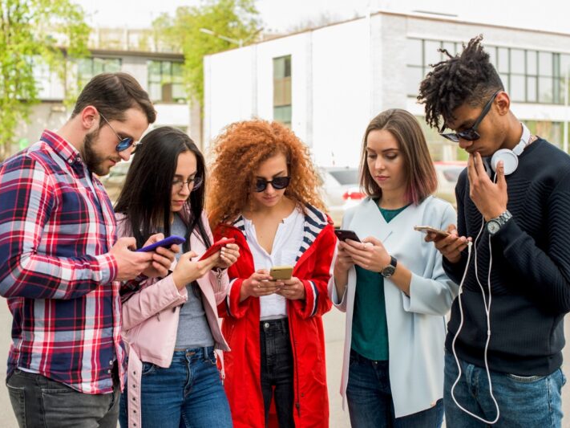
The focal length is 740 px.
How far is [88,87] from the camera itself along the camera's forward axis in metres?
2.80

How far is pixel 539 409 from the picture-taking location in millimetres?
2574

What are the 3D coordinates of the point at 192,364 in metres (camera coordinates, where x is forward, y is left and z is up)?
(3.23, 0.40, -0.65)

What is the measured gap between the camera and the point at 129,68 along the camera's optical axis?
51303 mm

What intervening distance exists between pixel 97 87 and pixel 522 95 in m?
38.2

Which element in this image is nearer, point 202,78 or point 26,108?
point 26,108

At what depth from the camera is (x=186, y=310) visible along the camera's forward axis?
10.8 ft

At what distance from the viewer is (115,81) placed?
9.13 ft

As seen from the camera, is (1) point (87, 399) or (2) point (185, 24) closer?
(1) point (87, 399)

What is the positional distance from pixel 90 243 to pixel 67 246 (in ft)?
0.28

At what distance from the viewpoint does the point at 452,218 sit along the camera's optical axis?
346 centimetres

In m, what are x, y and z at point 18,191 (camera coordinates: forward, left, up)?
(2.46, 0.88, 0.07)

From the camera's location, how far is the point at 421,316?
10.9ft

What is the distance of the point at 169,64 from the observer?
52.5 metres

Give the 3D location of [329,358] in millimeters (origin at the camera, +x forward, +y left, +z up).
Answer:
(6779, -402, -1316)

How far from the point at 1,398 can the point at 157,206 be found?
127 inches

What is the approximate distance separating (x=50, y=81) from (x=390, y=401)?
36863 millimetres

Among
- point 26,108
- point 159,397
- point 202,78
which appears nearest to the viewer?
point 159,397

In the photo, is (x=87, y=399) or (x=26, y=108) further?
(x=26, y=108)

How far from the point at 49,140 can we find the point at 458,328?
165 centimetres

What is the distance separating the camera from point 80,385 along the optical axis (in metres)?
2.61

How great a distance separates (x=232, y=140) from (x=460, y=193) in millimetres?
1319

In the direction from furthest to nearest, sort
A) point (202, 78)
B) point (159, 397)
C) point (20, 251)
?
point (202, 78), point (159, 397), point (20, 251)
